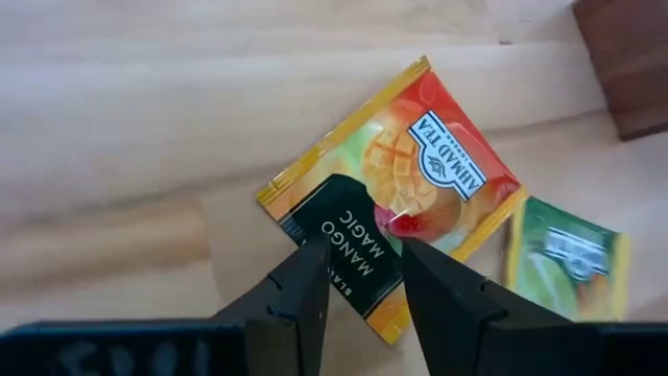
What move in the plane perpendicular to the gripper's axis makes the tool tip face the orange mango sachet at (402,193) head-on? Report lengths in mm. A rough figure will do.
Answer:
Right by 12 millimeters, up by 15 millimeters
Would the orange mango sachet at (402,193) remain out ahead of the end effector after it moves 26 millimeters forward?
1: No
2: Yes
Answer:
1
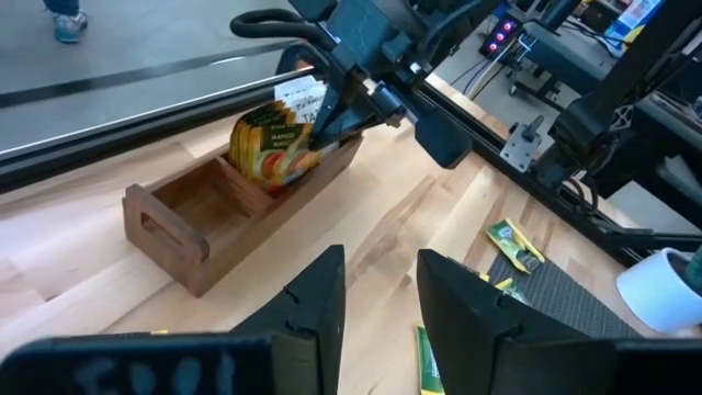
Would the brown wooden tray at (166,219) remain out ahead of the end effector after it moves 60 millimeters forward?
1: No
2: Yes
Answer:
2
